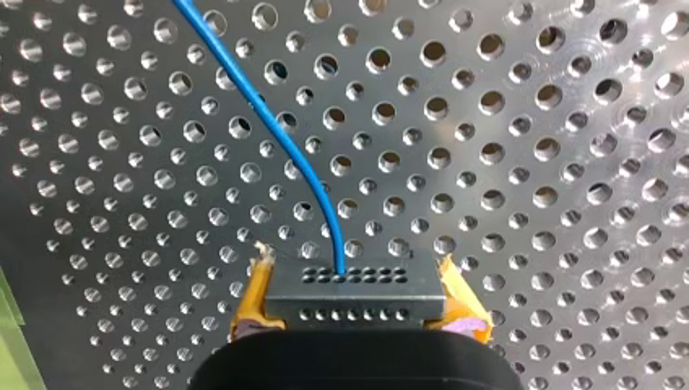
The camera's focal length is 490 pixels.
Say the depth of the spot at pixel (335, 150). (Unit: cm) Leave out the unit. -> 20.1
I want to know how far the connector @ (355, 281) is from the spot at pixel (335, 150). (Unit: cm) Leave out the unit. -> 9.3
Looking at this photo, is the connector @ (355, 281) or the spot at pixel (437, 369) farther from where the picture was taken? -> connector @ (355, 281)
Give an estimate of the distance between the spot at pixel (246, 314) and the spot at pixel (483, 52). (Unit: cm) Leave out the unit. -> 12.8
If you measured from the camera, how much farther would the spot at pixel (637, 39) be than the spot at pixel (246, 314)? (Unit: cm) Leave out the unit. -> 5.4
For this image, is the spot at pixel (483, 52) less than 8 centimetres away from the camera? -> No.
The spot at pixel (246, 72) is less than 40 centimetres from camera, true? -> Yes.
